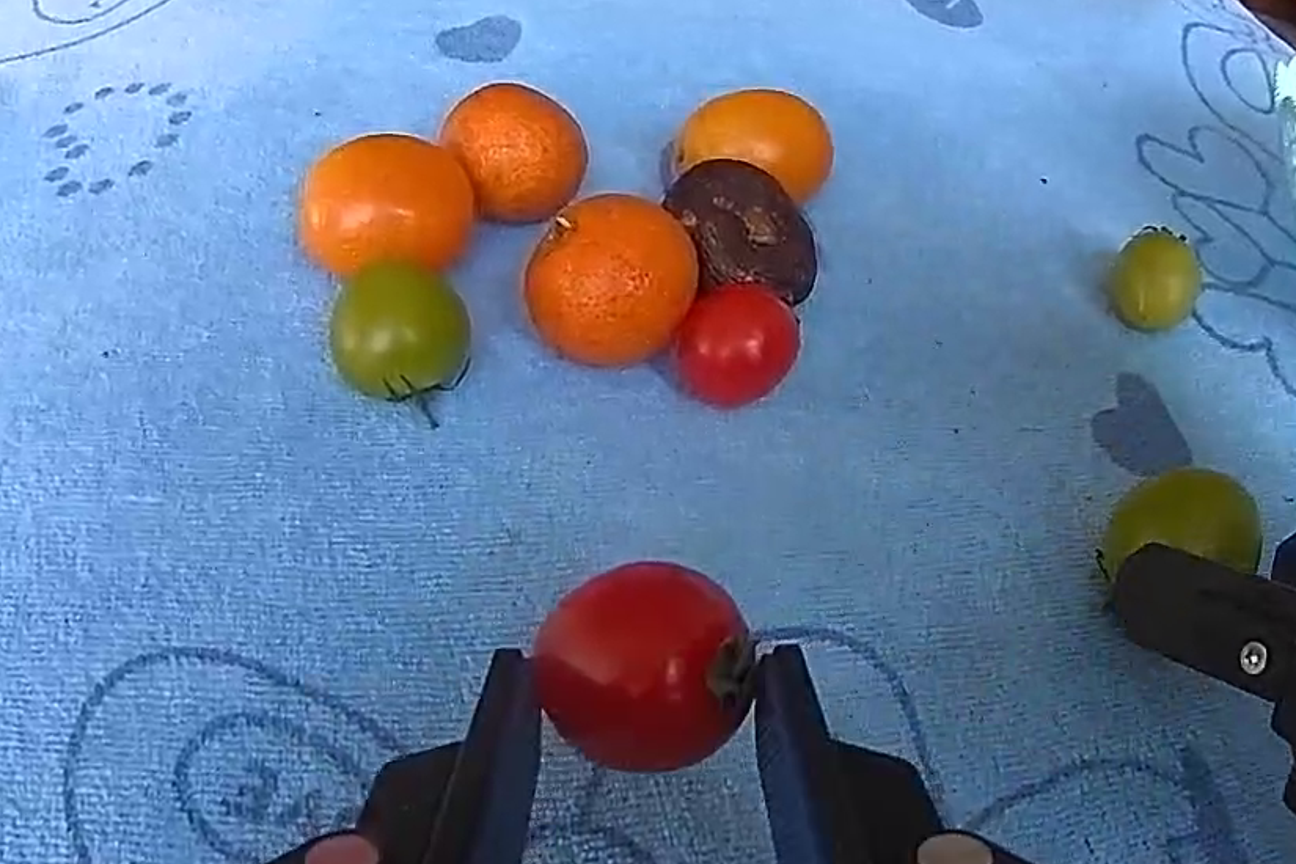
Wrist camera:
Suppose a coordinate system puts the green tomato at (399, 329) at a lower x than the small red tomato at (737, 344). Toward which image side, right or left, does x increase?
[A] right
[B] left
A

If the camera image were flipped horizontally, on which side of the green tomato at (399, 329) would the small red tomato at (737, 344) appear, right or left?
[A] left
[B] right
A

